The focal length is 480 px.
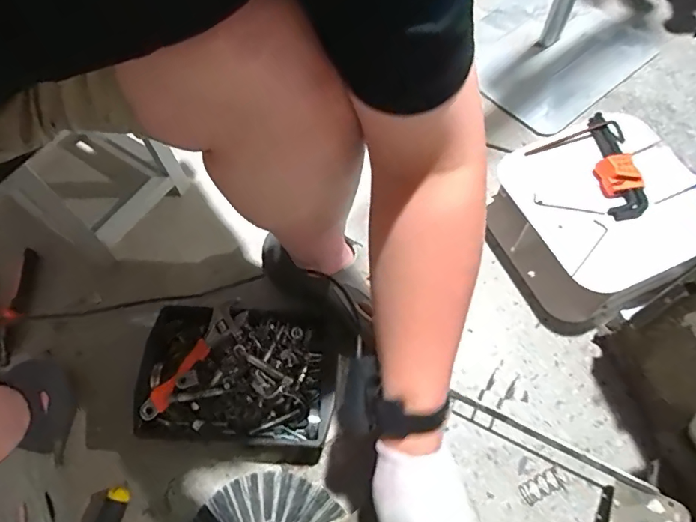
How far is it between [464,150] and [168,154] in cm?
55.5

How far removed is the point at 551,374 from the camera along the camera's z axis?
0.68m

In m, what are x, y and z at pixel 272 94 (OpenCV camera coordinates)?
(-0.043, -0.094, 0.271)

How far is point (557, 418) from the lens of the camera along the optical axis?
0.65 meters

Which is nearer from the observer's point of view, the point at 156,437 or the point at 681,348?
the point at 681,348

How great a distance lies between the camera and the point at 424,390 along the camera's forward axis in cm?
39.7

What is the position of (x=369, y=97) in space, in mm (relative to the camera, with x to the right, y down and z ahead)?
(12, -96, 284)

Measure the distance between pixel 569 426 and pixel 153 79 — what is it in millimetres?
633

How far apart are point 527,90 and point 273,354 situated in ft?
2.27

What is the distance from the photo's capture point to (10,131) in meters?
0.43

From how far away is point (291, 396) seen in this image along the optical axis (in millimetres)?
613

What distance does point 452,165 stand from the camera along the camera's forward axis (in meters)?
0.35

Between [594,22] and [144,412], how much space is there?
1.07m

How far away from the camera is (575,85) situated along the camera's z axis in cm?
89.6

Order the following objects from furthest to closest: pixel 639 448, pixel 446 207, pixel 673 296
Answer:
pixel 639 448 > pixel 673 296 > pixel 446 207

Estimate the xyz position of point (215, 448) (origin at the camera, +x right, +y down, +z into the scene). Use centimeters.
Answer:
(-18.0, 25.4, 64.5)

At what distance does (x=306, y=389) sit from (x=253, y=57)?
455 millimetres

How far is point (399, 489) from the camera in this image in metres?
0.41

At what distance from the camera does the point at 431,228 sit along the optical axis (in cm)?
37.6

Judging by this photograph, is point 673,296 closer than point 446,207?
No

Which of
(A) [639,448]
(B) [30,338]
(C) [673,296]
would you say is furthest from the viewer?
(B) [30,338]

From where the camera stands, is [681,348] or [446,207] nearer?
[446,207]

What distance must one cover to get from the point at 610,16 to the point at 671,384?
795 mm
